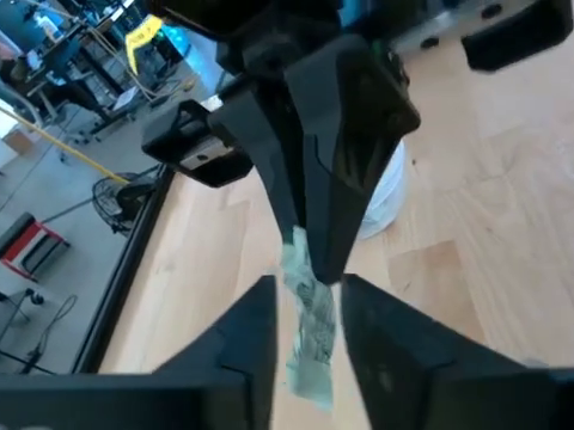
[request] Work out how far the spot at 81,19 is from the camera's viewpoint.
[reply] The depth is 376.3 cm.
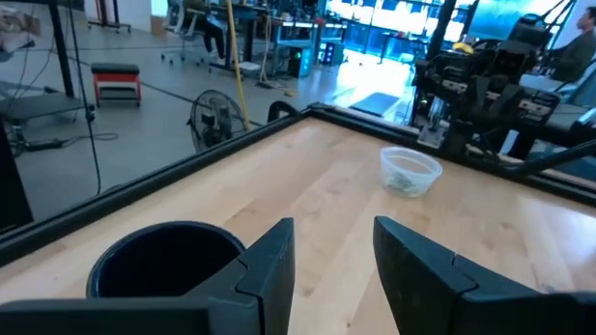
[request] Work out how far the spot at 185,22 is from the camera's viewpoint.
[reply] The depth is 464.2 cm.
